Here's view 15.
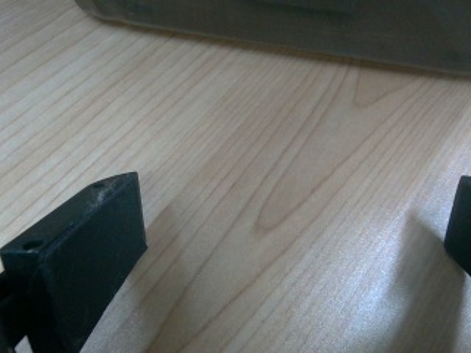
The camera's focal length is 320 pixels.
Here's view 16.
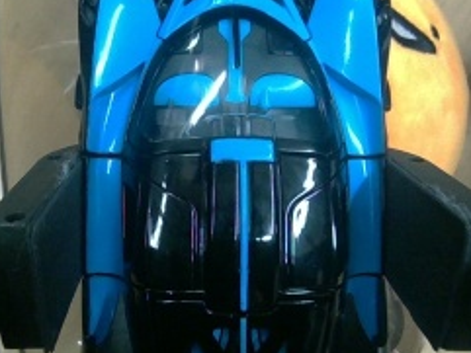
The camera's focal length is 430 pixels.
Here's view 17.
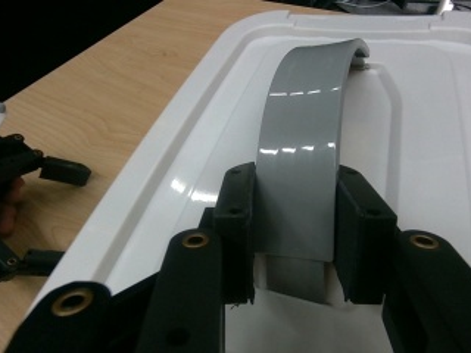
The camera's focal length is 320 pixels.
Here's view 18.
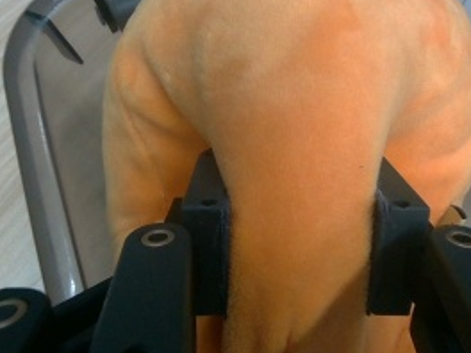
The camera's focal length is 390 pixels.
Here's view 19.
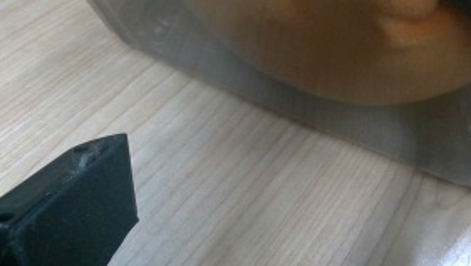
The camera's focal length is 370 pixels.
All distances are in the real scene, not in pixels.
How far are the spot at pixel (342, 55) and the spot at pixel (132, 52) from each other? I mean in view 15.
3.3 inches
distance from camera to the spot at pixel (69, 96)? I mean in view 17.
17.6 inches
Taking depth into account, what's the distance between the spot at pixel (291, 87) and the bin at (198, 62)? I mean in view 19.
1.6 inches
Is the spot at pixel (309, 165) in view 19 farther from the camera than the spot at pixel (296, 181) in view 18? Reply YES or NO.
YES
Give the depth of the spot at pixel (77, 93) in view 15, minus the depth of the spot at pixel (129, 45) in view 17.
-15.5 inches
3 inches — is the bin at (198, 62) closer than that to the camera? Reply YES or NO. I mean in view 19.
NO
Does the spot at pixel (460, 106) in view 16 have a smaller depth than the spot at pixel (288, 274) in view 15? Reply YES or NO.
NO
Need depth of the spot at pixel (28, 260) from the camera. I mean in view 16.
2.4 inches
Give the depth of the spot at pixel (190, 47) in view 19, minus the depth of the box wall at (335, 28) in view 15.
1.1 inches
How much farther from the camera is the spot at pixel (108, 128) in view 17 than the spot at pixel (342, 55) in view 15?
10.4 inches
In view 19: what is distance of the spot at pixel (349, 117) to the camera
4.9 inches
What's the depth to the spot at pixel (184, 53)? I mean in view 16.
3.1 inches
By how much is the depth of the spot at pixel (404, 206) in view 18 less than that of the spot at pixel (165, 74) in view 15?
2.0 inches
